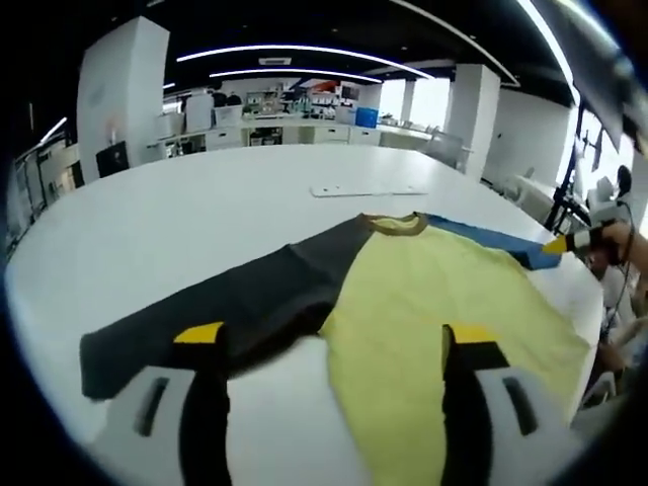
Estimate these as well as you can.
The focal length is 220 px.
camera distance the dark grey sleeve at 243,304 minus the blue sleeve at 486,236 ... -165 mm
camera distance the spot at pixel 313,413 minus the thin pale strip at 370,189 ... -370 mm
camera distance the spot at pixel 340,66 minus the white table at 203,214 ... 4853 mm
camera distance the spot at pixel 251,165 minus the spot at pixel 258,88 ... -4383 mm
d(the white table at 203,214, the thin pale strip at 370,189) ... 367 mm
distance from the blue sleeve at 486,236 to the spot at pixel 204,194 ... 619 mm
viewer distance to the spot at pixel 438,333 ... 182 mm
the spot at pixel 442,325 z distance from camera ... 189 mm
